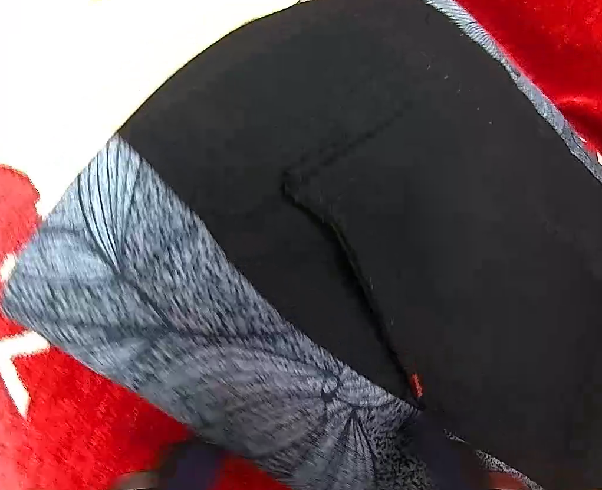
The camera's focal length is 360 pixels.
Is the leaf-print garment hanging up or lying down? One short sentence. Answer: It is lying down.
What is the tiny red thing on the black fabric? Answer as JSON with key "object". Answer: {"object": "tag"}
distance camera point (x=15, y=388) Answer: 8.8 centimetres
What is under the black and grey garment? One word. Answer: Blanket
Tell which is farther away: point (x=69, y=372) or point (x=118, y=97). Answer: Point (x=118, y=97)
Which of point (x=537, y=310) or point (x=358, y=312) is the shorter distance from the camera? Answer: Point (x=358, y=312)
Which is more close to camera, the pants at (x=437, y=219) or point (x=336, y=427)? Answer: Point (x=336, y=427)
